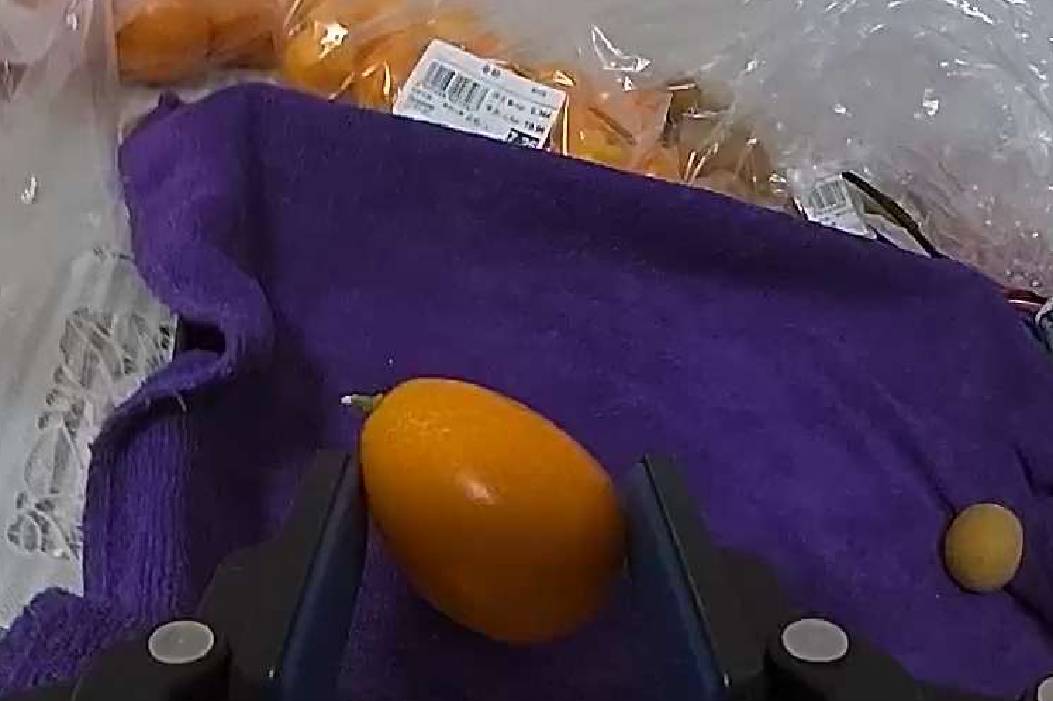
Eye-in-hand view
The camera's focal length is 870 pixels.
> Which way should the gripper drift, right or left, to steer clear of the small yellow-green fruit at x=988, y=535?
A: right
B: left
B: left
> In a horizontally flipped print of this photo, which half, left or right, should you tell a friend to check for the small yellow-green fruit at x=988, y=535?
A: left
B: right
A: left
